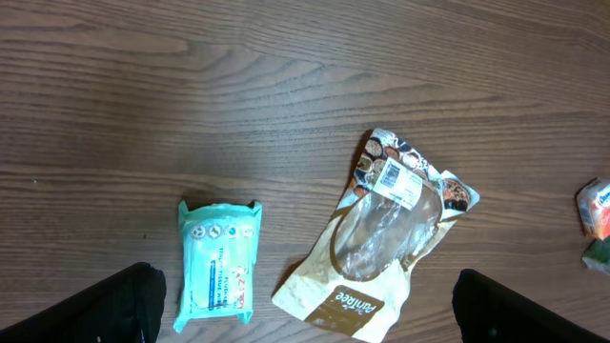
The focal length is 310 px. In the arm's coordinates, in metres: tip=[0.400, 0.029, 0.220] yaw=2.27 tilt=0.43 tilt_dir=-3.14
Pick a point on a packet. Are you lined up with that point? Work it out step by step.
Packet: at (221, 227)
Spot straight below the gripper: (241, 176)
Gap right in the picture ≈ -0.020 m
Gap up in the picture ≈ -0.044 m
Picture right, in the arm's axes = (cos(yaw), sin(yaw)) = (cos(2.27), sin(2.27)) = (-0.644, 0.765)
Picture up, in the arm's axes = (-sin(yaw), cos(yaw)) = (-0.765, -0.644)
Move = gap right * picture right + gap up * picture up = -0.020 * (-0.644, 0.765) + (-0.044) * (-0.765, -0.644) = (0.047, 0.013) m
New position = tip + move = (0.400, 0.029) + (0.047, 0.013) = (0.447, 0.042) m
Length of the move = sqrt(0.047^2 + 0.013^2) = 0.049 m
Lined up (within 0.02 m)? 0.049 >= 0.02, so no
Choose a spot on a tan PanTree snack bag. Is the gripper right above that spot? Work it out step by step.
Tan PanTree snack bag: at (344, 292)
Spot straight below the gripper: (241, 176)
Gap right in the picture ≈ 0.105 m
Gap up in the picture ≈ -0.124 m
Picture right, in the arm's axes = (cos(yaw), sin(yaw)) = (cos(2.27), sin(2.27)) = (-0.644, 0.765)
Picture up, in the arm's axes = (-sin(yaw), cos(yaw)) = (-0.765, -0.644)
Move = gap right * picture right + gap up * picture up = 0.105 * (-0.644, 0.765) + (-0.124) * (-0.765, -0.644) = (0.027, 0.160) m
New position = tip + move = (0.400, 0.029) + (0.027, 0.160) = (0.427, 0.189) m
Length of the move = sqrt(0.027^2 + 0.160^2) = 0.162 m
Lined up (within 0.02 m)? 0.162 >= 0.02, so no
